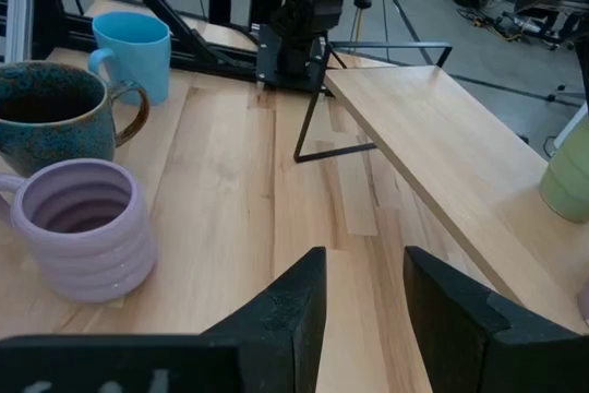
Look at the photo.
(1) What forward advance puts the fingertips level with the ribbed lilac mug seen at (77, 214), in cm?
Solution: 19.4 centimetres.
(2) How much farther forward along the tool axis is the handle seen at (9, 180) than the fingertips, in cm?
Solution: 15.5 centimetres.
(3) Side offset from my fingertips to the ribbed lilac mug seen at (77, 214), in cm?
Solution: Left 24.4 centimetres.
(4) In the left-right direction, how far is the handle seen at (9, 180) from the fingers, in cm?
Solution: Left 25.7 centimetres.
